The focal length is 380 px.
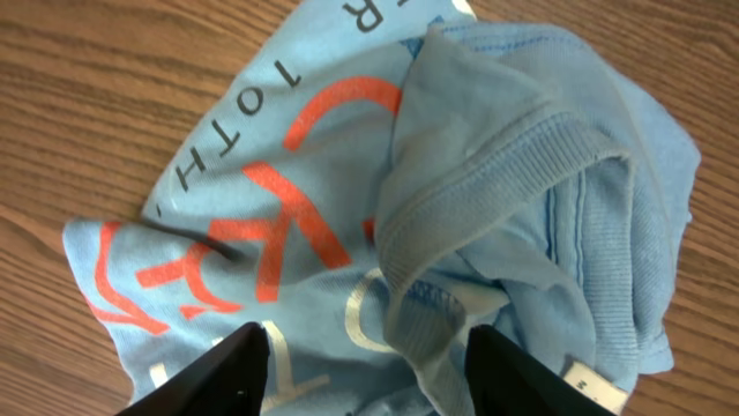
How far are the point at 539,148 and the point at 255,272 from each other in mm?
94

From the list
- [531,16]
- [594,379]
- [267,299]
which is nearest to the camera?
[594,379]

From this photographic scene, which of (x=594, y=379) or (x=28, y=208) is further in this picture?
(x=28, y=208)

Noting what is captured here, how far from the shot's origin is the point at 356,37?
0.134 meters

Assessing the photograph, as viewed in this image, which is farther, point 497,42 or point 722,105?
point 722,105

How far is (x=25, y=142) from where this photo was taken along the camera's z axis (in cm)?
17.9

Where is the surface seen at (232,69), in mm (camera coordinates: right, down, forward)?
(-61, -62, 170)

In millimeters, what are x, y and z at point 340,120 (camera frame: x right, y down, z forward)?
(-9, -30, 129)

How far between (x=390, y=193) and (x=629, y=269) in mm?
70

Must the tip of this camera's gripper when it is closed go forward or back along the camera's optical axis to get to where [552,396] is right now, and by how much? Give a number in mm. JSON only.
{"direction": "back", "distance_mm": 36}

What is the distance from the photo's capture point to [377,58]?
0.131 meters

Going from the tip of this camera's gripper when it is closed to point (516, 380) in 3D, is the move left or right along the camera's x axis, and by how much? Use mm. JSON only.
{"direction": "right", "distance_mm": 27}

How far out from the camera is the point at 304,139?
12.9 cm

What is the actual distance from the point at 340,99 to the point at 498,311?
0.277 feet

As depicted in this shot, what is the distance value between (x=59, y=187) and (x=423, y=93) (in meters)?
0.181

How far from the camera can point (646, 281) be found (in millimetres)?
104

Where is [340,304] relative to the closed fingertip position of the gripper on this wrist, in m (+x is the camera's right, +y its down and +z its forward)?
(-0.009, -0.002, 0.031)

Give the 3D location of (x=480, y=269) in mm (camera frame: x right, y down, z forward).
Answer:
(32, 18, 104)

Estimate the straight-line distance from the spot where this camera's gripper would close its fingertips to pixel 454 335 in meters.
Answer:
0.025

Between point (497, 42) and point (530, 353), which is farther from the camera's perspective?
point (497, 42)

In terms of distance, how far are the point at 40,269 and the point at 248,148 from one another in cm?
14.8

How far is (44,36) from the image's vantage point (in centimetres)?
17.0

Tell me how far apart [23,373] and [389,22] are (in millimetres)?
257

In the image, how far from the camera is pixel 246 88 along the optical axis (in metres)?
0.135

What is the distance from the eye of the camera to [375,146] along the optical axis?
12.6 centimetres

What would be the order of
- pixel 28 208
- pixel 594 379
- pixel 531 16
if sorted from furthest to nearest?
pixel 28 208
pixel 531 16
pixel 594 379

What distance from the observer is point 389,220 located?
110mm
